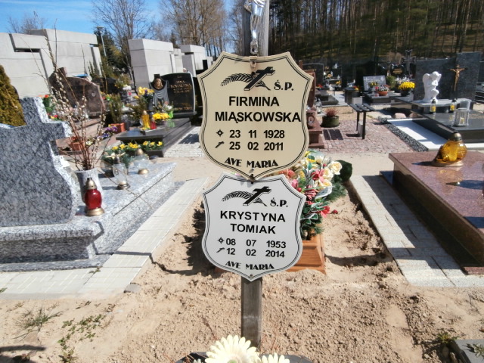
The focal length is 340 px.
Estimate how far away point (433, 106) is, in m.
6.545
